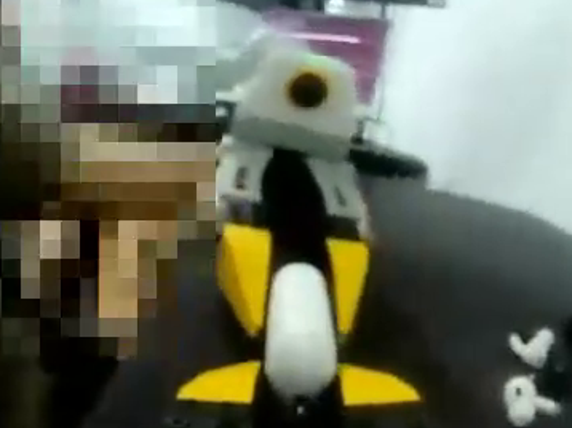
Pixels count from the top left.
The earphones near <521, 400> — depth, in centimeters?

10.1

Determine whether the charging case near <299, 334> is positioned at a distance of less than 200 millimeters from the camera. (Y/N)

Y

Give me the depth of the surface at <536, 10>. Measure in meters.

0.569

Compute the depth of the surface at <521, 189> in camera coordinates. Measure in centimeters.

70.7

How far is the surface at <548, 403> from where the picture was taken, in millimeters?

102

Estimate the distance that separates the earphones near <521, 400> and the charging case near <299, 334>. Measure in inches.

4.1

